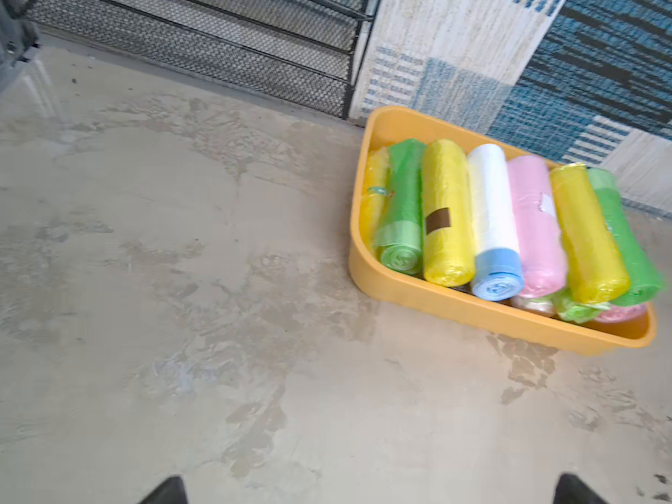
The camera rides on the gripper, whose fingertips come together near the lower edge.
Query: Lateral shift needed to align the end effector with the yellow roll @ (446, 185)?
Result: right by 7.0 centimetres
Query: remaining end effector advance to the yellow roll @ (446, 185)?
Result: approximately 28.9 centimetres
